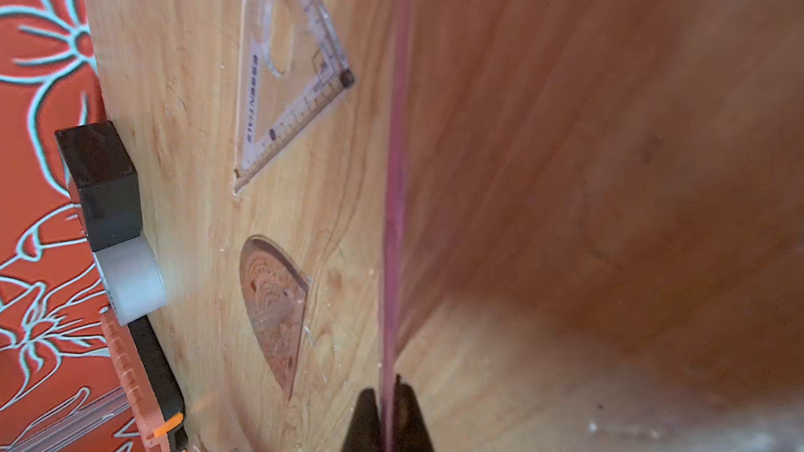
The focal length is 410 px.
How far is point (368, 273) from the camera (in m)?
0.132
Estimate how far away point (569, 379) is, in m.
0.085
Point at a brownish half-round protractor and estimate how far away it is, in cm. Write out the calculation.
Position in the image: (275, 308)
Edge pixels: (264, 238), (294, 381)
Apparent span = sqrt((294 - 264)^2 + (381 - 238)^2) = 146 px
True span ≈ 7.5 cm
Depth = focal length * true span / apparent span = 410 * 7.5 / 146 = 21.1 cm
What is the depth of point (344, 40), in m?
0.109
